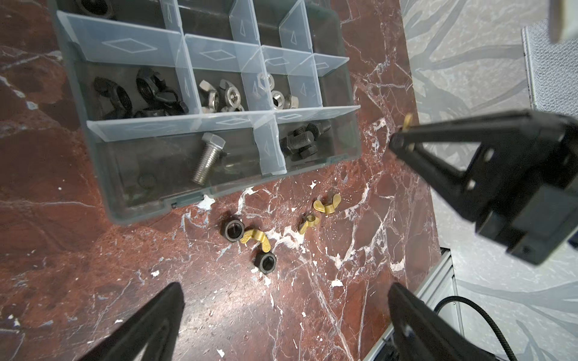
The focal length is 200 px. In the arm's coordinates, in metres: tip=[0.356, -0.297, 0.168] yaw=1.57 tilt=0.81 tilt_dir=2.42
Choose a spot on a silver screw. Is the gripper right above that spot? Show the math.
Silver screw: pixel (208, 162)
Going straight down, the gripper lands at: (204, 243)
Offset right in the image ≈ -0.005 m
Offset up in the image ≈ 0.081 m
Image right, in the arm's axes = (cos(yaw), sin(yaw)) = (cos(1.57), sin(1.57)) = (0.001, 1.000)
Image up, in the arm's axes = (-sin(yaw), cos(yaw)) = (-1.000, 0.001)
Move = offset right × image right + offset up × image up = -0.005 × (0.001, 1.000) + 0.081 × (-1.000, 0.001) = (-0.081, -0.005) m
Target = tip + move = (0.356, -0.297) + (-0.081, -0.005) = (0.275, -0.302) m
Distance to move = √((-0.081)² + (-0.005)²) = 0.081 m
Lined up (within 0.02 m)? 0.081 ≥ 0.02, so no
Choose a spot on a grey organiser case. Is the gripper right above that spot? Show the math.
Grey organiser case: pixel (141, 203)
Going straight down, the gripper lands at: (204, 243)
Offset right in the image ≈ -0.059 m
Offset up in the image ≈ 0.041 m
Image right, in the arm's axes = (cos(yaw), sin(yaw)) = (cos(1.57), sin(1.57)) = (0.001, 1.000)
Image up, in the arm's axes = (-sin(yaw), cos(yaw)) = (-1.000, 0.001)
Move = offset right × image right + offset up × image up = -0.059 × (0.001, 1.000) + 0.041 × (-1.000, 0.001) = (-0.041, -0.059) m
Target = tip + move = (0.356, -0.297) + (-0.041, -0.059) = (0.315, -0.356) m
Distance to move = √((-0.041)² + (-0.059)²) = 0.072 m
Lined up (within 0.02 m)? 0.072 ≥ 0.02, so no
